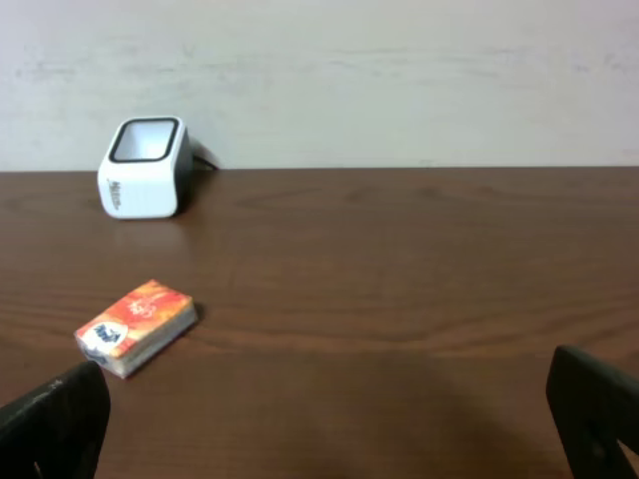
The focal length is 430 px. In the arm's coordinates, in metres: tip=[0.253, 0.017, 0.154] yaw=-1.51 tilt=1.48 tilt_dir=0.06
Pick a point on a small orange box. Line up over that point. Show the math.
Small orange box: pixel (143, 321)
Where the gripper would land: below the image
Offset right in the image ≈ -0.132 m
Offset up in the image ≈ 0.175 m
Image right, in the arm's axes = (cos(yaw), sin(yaw)) = (cos(-1.51), sin(-1.51)) = (0.061, -0.998)
Image up, in the arm's axes = (-sin(yaw), cos(yaw)) = (0.998, 0.061)
Move = offset right × image right + offset up × image up = -0.132 × (0.061, -0.998) + 0.175 × (0.998, 0.061) = (0.167, 0.142) m
Target = tip + move = (0.253, 0.017) + (0.167, 0.142) = (0.420, 0.159) m
Length of the move = √(0.167² + 0.142²) = 0.219 m
Lined up before the move (within 0.02 m)? 0.219 ≥ 0.02, so no
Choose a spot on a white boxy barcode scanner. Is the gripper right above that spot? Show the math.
White boxy barcode scanner: pixel (145, 166)
Where the gripper would land: below the image
Offset right in the image ≈ -0.196 m
Offset up in the image ≈ 0.386 m
Image right, in the arm's axes = (cos(yaw), sin(yaw)) = (cos(-1.51), sin(-1.51)) = (0.061, -0.998)
Image up, in the arm's axes = (-sin(yaw), cos(yaw)) = (0.998, 0.061)
Move = offset right × image right + offset up × image up = -0.196 × (0.061, -0.998) + 0.386 × (0.998, 0.061) = (0.373, 0.219) m
Target = tip + move = (0.253, 0.017) + (0.373, 0.219) = (0.626, 0.236) m
Length of the move = √(0.373² + 0.219²) = 0.433 m
Lined up (within 0.02 m)? 0.433 ≥ 0.02, so no
